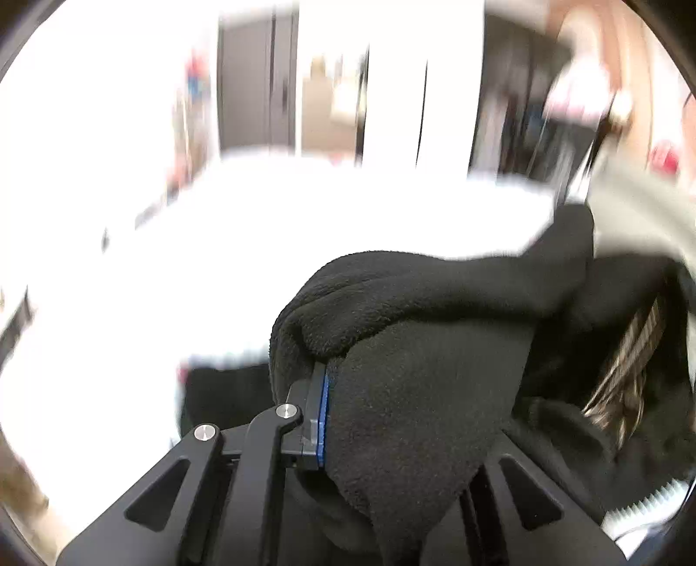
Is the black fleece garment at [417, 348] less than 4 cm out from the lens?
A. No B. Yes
A. No
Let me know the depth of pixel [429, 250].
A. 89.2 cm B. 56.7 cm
B. 56.7 cm
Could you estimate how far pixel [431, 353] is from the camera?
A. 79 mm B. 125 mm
A. 79 mm
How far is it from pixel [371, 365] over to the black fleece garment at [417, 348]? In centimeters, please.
1.6 cm
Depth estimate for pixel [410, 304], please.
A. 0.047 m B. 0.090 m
B. 0.090 m
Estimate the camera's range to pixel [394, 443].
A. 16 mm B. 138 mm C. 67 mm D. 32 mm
C. 67 mm
